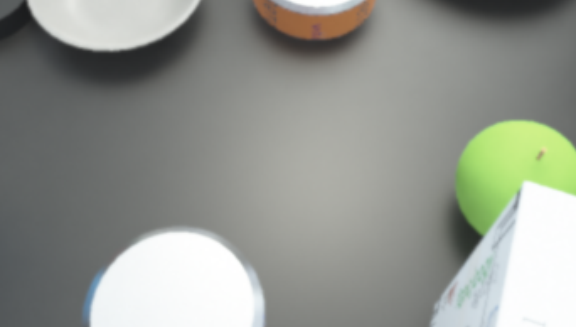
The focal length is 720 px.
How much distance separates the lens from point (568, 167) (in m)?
0.36

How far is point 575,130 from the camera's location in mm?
440

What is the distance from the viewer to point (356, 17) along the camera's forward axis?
0.45 m

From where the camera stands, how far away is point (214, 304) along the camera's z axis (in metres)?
0.27

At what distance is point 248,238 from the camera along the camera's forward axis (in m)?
0.41

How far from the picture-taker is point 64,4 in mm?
466
